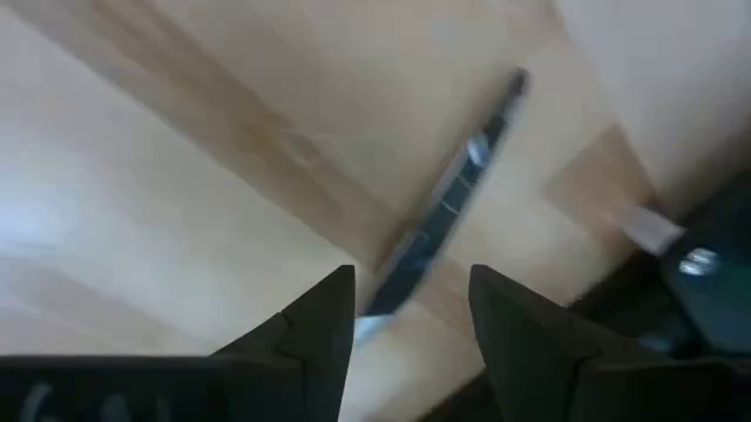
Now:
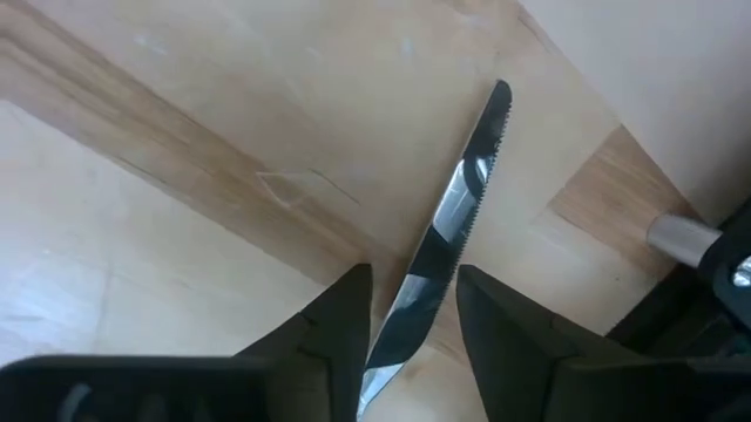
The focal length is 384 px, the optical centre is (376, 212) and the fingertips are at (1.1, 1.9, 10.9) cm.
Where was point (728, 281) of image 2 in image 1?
[676, 268]
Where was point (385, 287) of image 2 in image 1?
[383, 244]
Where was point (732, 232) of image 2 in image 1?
[694, 229]
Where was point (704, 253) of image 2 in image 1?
[667, 245]
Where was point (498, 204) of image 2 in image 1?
[496, 181]
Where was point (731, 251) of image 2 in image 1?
[688, 244]
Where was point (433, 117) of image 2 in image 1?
[453, 98]
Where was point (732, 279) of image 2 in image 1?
[679, 266]
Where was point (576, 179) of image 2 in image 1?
[569, 168]
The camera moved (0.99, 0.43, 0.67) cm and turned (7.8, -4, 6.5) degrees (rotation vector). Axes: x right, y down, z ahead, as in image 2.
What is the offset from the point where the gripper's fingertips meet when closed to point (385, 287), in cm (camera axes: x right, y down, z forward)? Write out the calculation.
Match in image 1: (383, 244)
Lens distortion: small
Without the rotation = (383, 244) rotated by (-7.8, 4, -6.5) degrees = (417, 295)
Shift in x = 417 - 385 = 32 px
Pixels from centre = 417 - 376 = 41 px
Depth = (focal length * move right - pixels from centre * move ahead) / shift = (384 * 0.99 - 41 * 0.67) / 32 = (380.16 - 27.47) / 32 = 352.69 / 32 = 11.0 cm
Right of the camera = (x - centre x) * depth / focal length = (385 - 376) * 11.0 / 384 = 0.3 cm
Down from the camera = (y - centre y) * depth / focal length = (287 - 212) * 11.0 / 384 = 2.1 cm
Offset = (right, down, depth) - fingertips = (0.3, 2.1, 11.0) - (1.1, 1.9, 10.9) = (-0.8, 0.2, 0.1) cm
Between the fingers? yes
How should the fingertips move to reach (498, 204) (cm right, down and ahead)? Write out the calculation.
Match in image 1: (496, 181)
Lens distortion: small
Without the rotation = (496, 181) rotated by (-7.8, 4, -6.5) degrees = (524, 218)
Shift in x = 524 - 498 = 26 px
Pixels from centre = 524 - 376 = 148 px
Depth = (focal length * move right - pixels from centre * move ahead) / shift = (384 * 0.99 - 148 * 0.67) / 26 = (380.16 - 99.16) / 26 = 281 / 26 = 10.8 cm
Right of the camera = (x - centre x) * depth / focal length = (498 - 376) * 10.8 / 384 = 3.4 cm
Down from the camera = (y - centre y) * depth / focal length = (204 - 212) * 10.8 / 384 = -0.2 cm
Offset = (right, down, depth) - fingertips = (3.4, -0.2, 10.8) - (1.1, 1.9, 10.9) = (2.3, -2.1, -0.1) cm
Between the fingers? no
